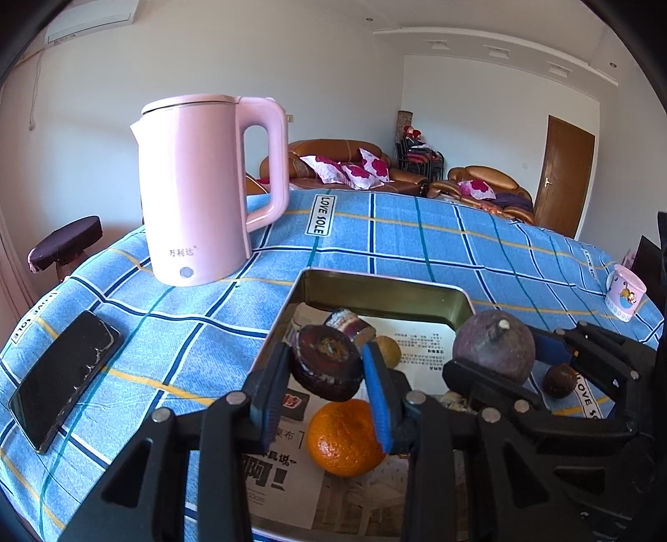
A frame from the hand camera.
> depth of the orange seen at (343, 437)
10.9 centimeters
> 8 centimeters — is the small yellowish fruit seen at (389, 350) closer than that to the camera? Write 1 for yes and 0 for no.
0
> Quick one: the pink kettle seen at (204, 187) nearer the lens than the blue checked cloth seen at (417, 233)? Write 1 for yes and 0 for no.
1
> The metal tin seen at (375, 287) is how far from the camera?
22.6 centimeters
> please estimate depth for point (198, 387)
15.7 centimeters
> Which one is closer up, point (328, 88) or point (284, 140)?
Point (284, 140)
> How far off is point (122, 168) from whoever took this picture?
133.3 centimeters
